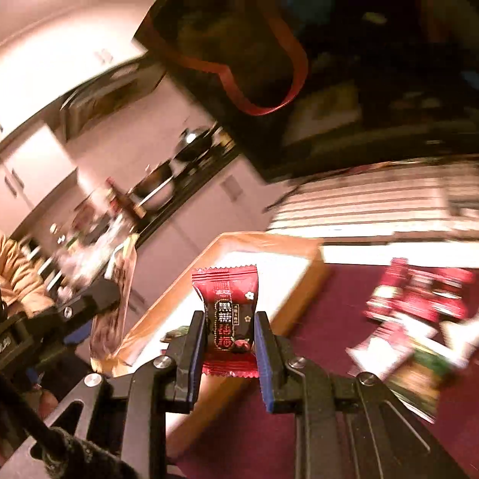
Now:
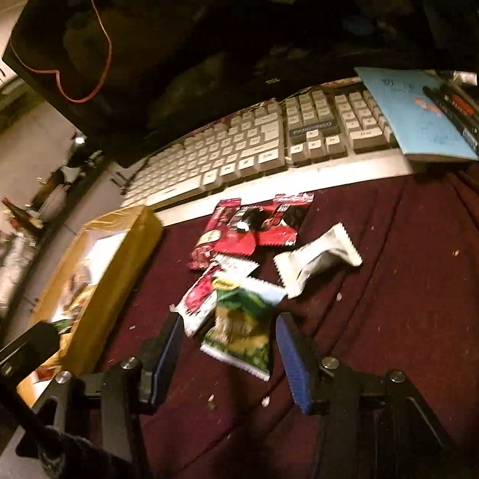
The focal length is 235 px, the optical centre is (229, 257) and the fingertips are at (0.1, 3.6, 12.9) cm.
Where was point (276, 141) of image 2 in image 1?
[439, 211]
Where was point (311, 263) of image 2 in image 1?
[476, 339]
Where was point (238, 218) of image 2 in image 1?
[419, 283]
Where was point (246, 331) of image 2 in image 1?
[429, 385]
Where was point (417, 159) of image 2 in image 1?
out of view
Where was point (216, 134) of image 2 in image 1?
[377, 182]
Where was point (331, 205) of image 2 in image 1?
out of view
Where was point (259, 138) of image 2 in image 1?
[421, 201]
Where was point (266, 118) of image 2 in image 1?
[425, 182]
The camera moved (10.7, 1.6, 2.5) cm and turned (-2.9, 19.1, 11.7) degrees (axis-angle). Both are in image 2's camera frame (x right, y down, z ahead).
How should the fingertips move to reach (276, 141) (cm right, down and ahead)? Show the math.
Same point in image 1: (439, 211)
Lens distortion: too large to triangulate
Depth by eye ≈ 22.4 cm
Right of the camera ≈ 5.0 cm
Down from the camera ≈ -12.3 cm
Offset = (right, down, depth) - fingertips = (5.0, -12.3, 22.4) - (0.1, 3.6, 12.9) = (4.9, -15.9, 9.5) cm
Would closing now pinch that exact spot? no
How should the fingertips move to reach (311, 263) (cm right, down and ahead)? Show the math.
Same point in image 1: (476, 339)
Lens distortion: too large to triangulate
Depth by eye ≈ 12.9 cm
Right of the camera ≈ 4.7 cm
Down from the camera ≈ 0.3 cm
Offset = (right, down, depth) - fingertips = (4.7, 0.3, 12.9) - (0.1, 3.6, 12.9) = (4.6, -3.3, 0.0) cm
Would closing now pinch that exact spot? no
